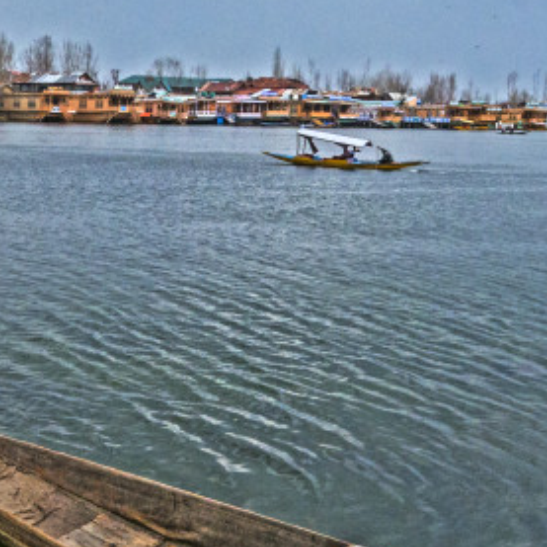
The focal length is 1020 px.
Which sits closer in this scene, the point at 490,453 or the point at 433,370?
the point at 490,453

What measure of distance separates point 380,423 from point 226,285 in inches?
557

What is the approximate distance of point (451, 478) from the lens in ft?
56.1

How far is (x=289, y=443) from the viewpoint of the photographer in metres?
18.1

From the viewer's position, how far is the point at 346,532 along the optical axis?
1487cm

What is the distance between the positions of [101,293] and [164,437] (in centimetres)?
1306

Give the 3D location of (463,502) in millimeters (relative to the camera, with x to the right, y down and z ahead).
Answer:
(2928, 3584, 16205)

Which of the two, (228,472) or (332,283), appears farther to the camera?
(332,283)

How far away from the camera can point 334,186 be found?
75463 millimetres

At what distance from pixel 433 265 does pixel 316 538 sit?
2838cm

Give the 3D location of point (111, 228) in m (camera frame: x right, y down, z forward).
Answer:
(-7.37, -2.07, 46.03)

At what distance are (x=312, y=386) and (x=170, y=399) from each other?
329cm

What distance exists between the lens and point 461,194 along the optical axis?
73.5 metres

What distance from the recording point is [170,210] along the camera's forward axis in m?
55.0

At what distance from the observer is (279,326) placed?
27349mm

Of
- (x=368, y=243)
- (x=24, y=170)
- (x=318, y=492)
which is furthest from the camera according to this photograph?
(x=24, y=170)

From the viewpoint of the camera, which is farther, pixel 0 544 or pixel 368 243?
pixel 368 243

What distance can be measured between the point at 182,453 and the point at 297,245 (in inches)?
1034

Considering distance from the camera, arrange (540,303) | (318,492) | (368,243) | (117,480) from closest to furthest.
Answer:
(117,480) < (318,492) < (540,303) < (368,243)

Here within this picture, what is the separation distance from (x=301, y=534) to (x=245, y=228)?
3699 cm

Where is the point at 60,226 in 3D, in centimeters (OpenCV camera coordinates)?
(-972, -218, 4585)

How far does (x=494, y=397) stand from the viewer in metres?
21.7

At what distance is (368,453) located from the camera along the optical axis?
18.0 metres
